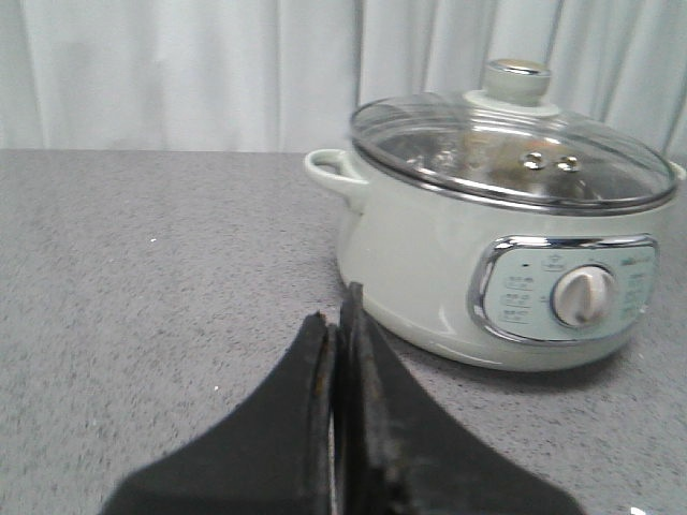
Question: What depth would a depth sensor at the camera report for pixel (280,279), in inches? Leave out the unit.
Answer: 18.4

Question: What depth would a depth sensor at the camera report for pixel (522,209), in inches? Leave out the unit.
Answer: 11.9

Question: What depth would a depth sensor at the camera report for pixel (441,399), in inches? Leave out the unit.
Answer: 13.6

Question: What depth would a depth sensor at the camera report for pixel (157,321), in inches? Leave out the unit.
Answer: 15.8

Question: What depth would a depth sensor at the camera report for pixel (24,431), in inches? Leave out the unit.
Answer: 11.8

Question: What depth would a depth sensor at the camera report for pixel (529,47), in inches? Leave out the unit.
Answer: 30.4

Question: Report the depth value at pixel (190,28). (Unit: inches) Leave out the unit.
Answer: 27.0

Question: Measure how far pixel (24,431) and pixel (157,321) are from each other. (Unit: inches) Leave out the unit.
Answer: 4.6

